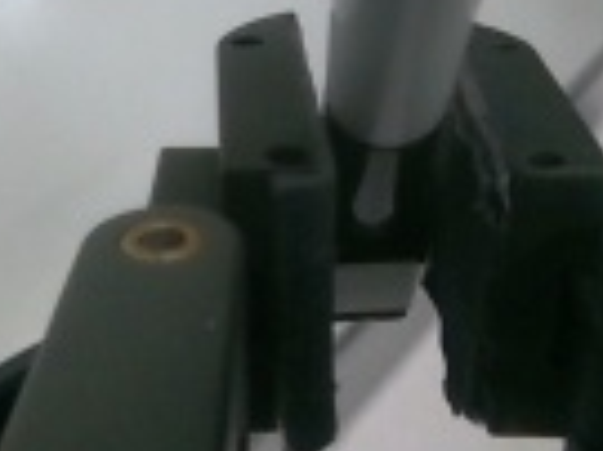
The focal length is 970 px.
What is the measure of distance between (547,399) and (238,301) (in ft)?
0.12

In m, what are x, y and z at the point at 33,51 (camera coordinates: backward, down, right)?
(-0.180, -0.033, -0.050)

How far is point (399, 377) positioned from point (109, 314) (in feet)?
0.62

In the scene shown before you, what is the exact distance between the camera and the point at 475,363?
0.09 metres

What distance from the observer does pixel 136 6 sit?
19.6 cm

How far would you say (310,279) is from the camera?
9.1 centimetres

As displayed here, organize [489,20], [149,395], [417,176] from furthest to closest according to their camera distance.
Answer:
[489,20] → [417,176] → [149,395]

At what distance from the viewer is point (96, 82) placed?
0.19 m

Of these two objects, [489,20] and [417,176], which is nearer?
[417,176]

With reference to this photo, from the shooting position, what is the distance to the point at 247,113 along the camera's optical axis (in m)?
0.10

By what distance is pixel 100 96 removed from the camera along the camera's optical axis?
0.19 m

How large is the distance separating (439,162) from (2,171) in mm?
99

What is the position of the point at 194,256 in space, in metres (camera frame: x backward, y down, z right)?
(-0.079, 0.002, -0.009)

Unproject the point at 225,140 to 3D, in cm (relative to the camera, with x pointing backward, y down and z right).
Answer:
(-9.4, -0.8, -0.7)

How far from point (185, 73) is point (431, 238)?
4.23 inches

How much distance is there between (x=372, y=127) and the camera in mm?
93

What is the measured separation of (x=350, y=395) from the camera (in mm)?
247

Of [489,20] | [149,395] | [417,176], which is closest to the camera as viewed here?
[149,395]

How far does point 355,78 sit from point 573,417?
0.121 ft

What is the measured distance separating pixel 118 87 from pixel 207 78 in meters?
0.02

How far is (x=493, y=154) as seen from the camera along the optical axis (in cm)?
9.0
